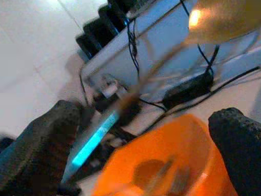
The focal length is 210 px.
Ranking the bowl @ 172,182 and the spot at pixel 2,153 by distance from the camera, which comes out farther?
bowl @ 172,182
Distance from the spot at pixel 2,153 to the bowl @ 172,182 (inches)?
10
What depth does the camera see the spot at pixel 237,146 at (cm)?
8
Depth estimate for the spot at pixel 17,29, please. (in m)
0.76
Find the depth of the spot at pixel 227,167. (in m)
0.09
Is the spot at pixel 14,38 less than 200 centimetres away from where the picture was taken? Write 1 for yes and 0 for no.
1
